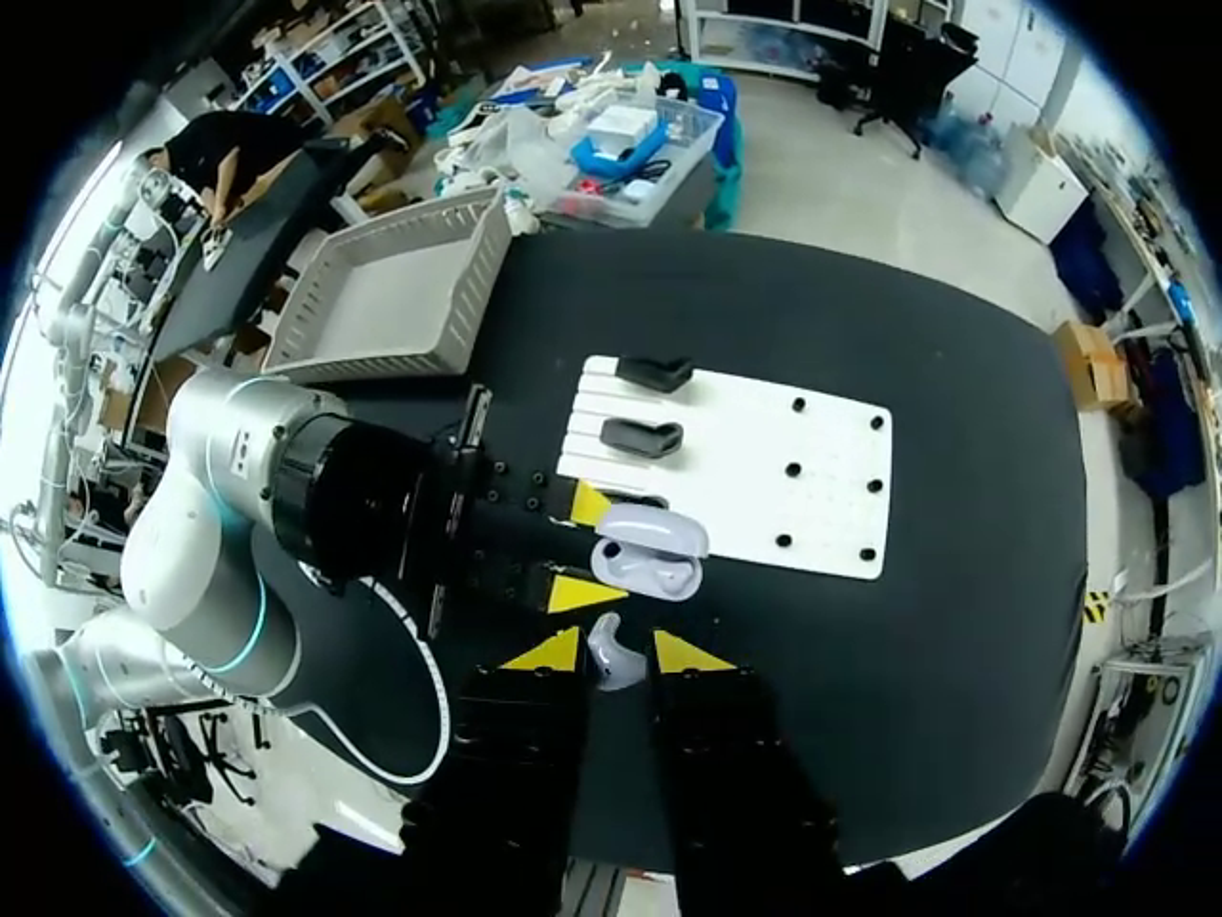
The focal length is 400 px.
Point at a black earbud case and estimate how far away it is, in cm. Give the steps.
Pixel: (640, 436)
Edge pixels: (600, 435), (681, 443)
Apparent span = √((681 − 600)² + (443 − 435)²) = 81 px
Actual span ≈ 6.7 cm
Distance = focal length × actual span ÷ apparent span = 400 × 6.7 ÷ 81 = 33.1 cm
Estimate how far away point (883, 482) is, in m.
0.309
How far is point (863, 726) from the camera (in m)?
0.272
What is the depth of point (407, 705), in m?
0.336
